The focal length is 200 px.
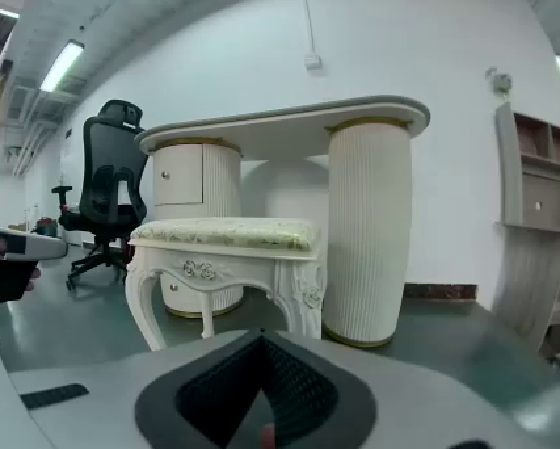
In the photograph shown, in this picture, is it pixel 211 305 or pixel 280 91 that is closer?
pixel 211 305

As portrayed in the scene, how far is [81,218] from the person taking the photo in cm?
89.1

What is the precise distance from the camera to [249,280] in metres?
0.281

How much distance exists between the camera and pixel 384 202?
0.556 meters

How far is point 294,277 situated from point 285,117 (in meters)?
0.500

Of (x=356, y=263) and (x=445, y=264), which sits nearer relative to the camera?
(x=356, y=263)

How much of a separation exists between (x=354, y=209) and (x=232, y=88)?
112.7cm

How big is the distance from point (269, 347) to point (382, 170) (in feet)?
1.935

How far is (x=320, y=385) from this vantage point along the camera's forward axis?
0.062 meters

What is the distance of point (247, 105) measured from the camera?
3.682 feet

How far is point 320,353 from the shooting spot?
0.267 ft

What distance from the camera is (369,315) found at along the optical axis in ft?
1.940

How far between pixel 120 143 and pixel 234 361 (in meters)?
1.475

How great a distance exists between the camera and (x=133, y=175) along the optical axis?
3.670 ft

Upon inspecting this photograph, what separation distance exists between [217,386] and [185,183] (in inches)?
28.06

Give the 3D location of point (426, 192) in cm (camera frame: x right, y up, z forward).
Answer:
(73.7, 16.8, 88.5)

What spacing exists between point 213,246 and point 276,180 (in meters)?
0.880

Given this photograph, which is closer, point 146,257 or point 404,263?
point 146,257

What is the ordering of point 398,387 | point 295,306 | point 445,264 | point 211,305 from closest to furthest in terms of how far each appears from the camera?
point 398,387
point 295,306
point 211,305
point 445,264

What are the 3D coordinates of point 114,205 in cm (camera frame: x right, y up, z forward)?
(-100.5, 13.2, 97.9)

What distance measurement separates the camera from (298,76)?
102.7 centimetres

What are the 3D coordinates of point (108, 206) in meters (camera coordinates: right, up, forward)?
(-1.052, 0.126, 0.968)

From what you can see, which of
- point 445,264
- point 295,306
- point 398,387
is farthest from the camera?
point 445,264
